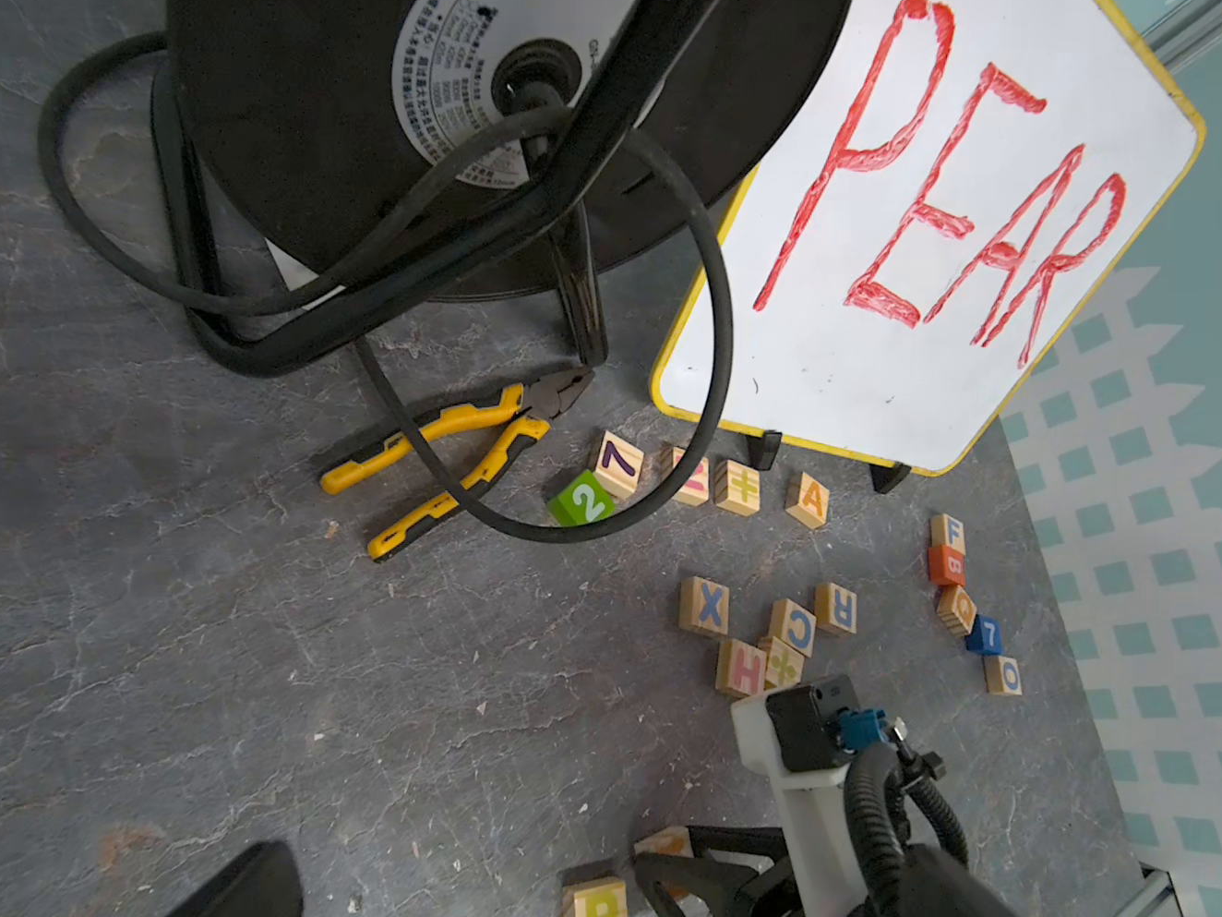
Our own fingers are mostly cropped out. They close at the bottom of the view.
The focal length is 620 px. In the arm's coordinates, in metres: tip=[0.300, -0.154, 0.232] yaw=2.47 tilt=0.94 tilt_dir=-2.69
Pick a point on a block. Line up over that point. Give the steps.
Block: at (594, 903)
Where the gripper would land: (343, 812)
Error right in the picture ≈ 0.120 m
Error up in the picture ≈ -0.041 m
Picture right, in the arm's axes = (cos(yaw), sin(yaw)) = (cos(2.47), sin(2.47)) = (-0.783, 0.622)
Picture up, in the arm's axes = (-sin(yaw), cos(yaw)) = (-0.622, -0.783)
Move = error right × picture right + error up × picture up = 0.120 × (-0.783, 0.622) + (-0.041) × (-0.622, -0.783) = (-0.068, 0.107) m
New position = tip + move = (0.300, -0.154) + (-0.068, 0.107) = (0.232, -0.047) m
Length of the move = √((-0.068)² + 0.107²) = 0.127 m
Lined up before moving (within 0.02 m)? 0.127 ≥ 0.02, so no
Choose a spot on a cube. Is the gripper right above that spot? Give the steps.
Cube: at (581, 499)
Where the gripper would land: (343, 812)
Error right in the picture ≈ 0.110 m
Error up in the picture ≈ 0.156 m
Picture right, in the arm's axes = (cos(yaw), sin(yaw)) = (cos(2.47), sin(2.47)) = (-0.783, 0.622)
Picture up, in the arm's axes = (-sin(yaw), cos(yaw)) = (-0.622, -0.783)
Move = error right × picture right + error up × picture up = 0.110 × (-0.783, 0.622) + 0.156 × (-0.622, -0.783) = (-0.183, -0.054) m
New position = tip + move = (0.300, -0.154) + (-0.183, -0.054) = (0.117, -0.208) m
Length of the move = √((-0.183)² + (-0.054)²) = 0.191 m
Lined up (within 0.02 m)? 0.191 ≥ 0.02, so no
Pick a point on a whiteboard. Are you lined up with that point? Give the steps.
Whiteboard: at (969, 187)
Where the gripper would land: (343, 812)
Error right in the picture ≈ 0.292 m
Error up in the picture ≈ 0.328 m
Picture right, in the arm's axes = (cos(yaw), sin(yaw)) = (cos(2.47), sin(2.47)) = (-0.783, 0.622)
Picture up, in the arm's axes = (-sin(yaw), cos(yaw)) = (-0.622, -0.783)
Move = error right × picture right + error up × picture up = 0.292 × (-0.783, 0.622) + 0.328 × (-0.622, -0.783) = (-0.433, -0.075) m
New position = tip + move = (0.300, -0.154) + (-0.433, -0.075) = (-0.133, -0.229) m
Length of the move = √((-0.433)² + (-0.075)²) = 0.439 m
Lined up (within 0.02 m)? 0.439 ≥ 0.02, so no
